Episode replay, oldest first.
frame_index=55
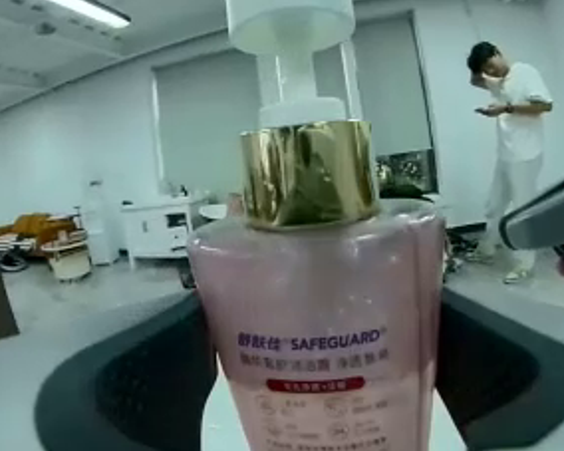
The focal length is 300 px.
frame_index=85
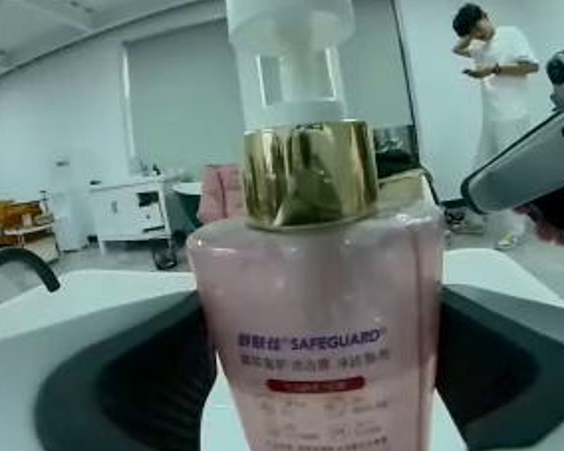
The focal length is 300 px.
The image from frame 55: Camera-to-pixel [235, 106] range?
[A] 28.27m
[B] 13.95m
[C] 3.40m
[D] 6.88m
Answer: C
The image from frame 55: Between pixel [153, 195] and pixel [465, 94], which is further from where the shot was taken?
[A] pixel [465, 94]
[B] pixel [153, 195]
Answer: B
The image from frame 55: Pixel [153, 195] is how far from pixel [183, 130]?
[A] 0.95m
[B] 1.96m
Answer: A
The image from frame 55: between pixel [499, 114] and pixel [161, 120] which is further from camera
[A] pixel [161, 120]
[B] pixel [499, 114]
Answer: A
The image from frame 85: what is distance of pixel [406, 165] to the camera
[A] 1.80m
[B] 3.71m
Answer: A
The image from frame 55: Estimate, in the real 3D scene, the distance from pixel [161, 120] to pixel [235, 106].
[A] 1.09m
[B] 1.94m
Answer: A
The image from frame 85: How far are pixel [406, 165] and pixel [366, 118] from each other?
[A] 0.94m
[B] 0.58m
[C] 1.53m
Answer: C
